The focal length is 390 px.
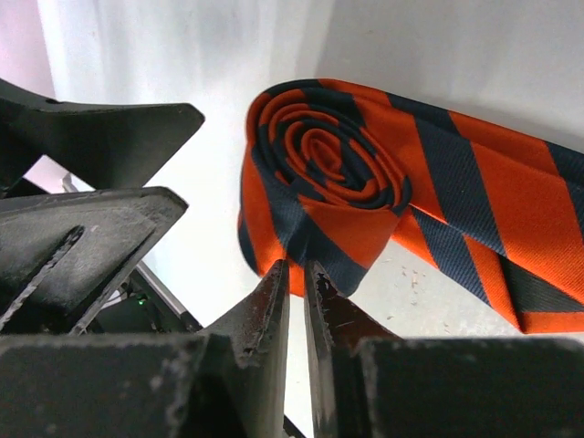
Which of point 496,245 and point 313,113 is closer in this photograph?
point 496,245

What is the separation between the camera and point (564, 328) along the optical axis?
5.37 inches

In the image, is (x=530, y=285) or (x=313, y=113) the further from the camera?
(x=313, y=113)

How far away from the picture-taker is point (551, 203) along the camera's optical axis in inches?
4.84

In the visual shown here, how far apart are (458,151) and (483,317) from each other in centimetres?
7.4

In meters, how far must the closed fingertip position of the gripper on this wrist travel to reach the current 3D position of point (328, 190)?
0.031

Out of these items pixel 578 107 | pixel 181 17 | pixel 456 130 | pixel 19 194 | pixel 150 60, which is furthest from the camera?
pixel 150 60

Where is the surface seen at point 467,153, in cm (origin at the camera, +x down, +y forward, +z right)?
(-2.4, 14.1, 6.4)

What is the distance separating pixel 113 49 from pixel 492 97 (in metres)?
0.338

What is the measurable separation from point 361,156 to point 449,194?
0.037m

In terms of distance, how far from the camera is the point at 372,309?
9.3 centimetres

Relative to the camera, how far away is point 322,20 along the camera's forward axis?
181mm

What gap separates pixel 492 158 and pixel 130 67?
1.034 feet

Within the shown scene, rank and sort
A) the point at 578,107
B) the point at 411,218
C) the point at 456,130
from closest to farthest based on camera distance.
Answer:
the point at 578,107
the point at 456,130
the point at 411,218

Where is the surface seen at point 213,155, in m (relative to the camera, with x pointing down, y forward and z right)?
(-0.046, 0.285, -0.056)

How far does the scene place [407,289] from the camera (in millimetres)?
192

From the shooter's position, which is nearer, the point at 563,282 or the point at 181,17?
the point at 563,282

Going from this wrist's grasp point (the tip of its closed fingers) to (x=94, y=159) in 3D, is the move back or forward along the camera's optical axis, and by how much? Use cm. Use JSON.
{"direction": "forward", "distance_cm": 7.1}

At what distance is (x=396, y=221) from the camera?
0.502 ft

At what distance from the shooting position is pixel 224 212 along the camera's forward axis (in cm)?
29.7

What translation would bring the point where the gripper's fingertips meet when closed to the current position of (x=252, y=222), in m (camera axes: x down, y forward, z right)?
(-0.017, 0.002, -0.016)

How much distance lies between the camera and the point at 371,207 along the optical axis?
0.146 m

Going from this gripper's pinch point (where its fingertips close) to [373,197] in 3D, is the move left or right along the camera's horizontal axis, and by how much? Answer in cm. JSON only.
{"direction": "right", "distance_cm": 3.0}

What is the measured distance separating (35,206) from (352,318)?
0.115m

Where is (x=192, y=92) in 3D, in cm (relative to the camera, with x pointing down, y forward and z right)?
(-9.1, 28.2, -7.2)

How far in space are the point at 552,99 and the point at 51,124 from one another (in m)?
0.226

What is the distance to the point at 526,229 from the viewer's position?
129mm
